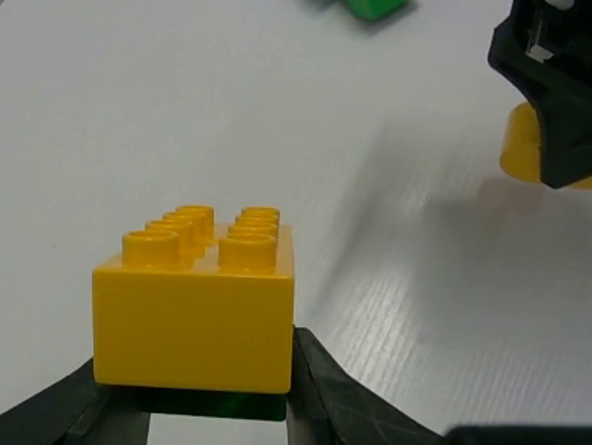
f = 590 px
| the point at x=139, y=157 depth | 0.422 meters |
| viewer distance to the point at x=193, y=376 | 0.090 meters |
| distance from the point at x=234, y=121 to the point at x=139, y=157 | 0.073 meters |
